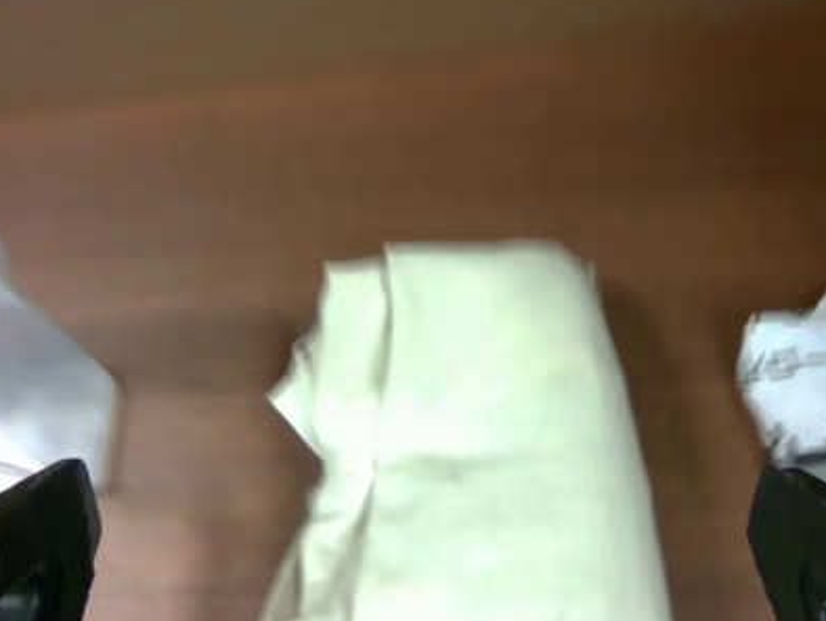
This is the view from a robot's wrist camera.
Which way, and how far, should the hand shift sideways to be centered on the cream garment at (453, 399) in metres?
Should be 0.005 m right.
how far ahead of the gripper tips is the cream garment at (453, 399) along its axis
Give it in metres.
Approx. 0.164 m.
